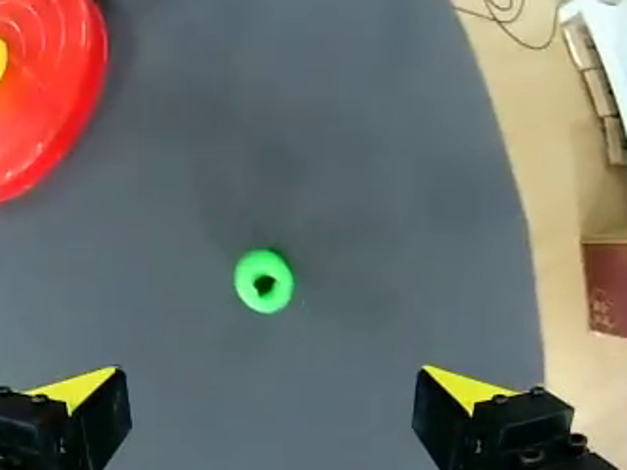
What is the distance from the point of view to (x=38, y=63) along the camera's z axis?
184mm

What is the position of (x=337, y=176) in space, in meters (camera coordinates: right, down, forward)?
(0.014, -0.034, 0.232)

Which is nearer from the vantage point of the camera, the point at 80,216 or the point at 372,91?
the point at 80,216

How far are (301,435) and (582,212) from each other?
121.4 centimetres

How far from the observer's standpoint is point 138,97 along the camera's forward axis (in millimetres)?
217

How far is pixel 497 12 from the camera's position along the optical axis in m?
1.016

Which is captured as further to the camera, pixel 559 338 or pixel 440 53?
pixel 559 338

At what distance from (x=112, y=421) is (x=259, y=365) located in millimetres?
139

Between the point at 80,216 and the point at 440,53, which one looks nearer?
the point at 80,216

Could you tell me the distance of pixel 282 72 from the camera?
22.8 cm

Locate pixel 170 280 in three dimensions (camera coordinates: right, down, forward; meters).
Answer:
(-0.081, 0.026, 0.218)

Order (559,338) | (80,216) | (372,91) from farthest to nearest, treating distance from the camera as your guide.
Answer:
(559,338) > (372,91) > (80,216)

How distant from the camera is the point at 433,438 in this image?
0.092m

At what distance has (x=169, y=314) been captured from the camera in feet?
0.714

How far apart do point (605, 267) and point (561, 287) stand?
0.521ft

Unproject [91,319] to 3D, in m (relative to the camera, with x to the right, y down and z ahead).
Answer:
(-0.132, 0.052, 0.210)

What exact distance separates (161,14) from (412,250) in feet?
0.723

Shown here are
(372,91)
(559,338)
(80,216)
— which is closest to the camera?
(80,216)

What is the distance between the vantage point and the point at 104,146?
0.700 feet

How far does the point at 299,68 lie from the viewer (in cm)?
23.0

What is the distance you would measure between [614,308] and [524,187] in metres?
0.490

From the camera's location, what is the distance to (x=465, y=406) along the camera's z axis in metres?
0.081

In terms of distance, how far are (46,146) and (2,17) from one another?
0.363ft
